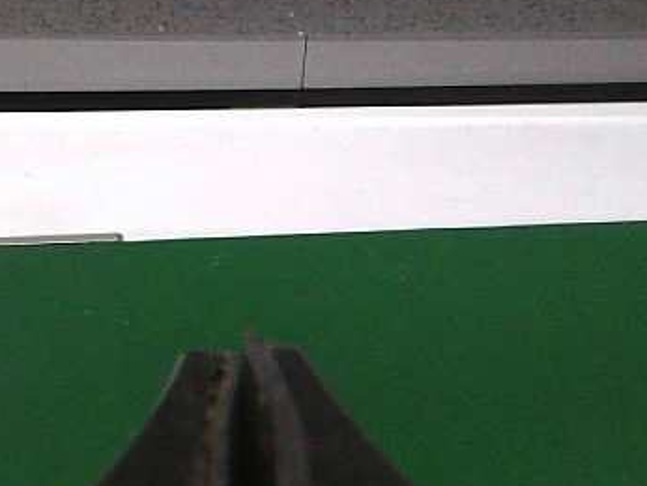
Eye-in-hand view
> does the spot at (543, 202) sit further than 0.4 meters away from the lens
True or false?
true
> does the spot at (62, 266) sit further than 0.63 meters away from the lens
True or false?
false
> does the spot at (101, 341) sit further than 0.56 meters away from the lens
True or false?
false
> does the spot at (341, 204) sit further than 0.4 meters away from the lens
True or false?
true
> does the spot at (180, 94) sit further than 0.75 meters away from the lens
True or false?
false
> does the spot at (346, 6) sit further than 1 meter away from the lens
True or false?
false
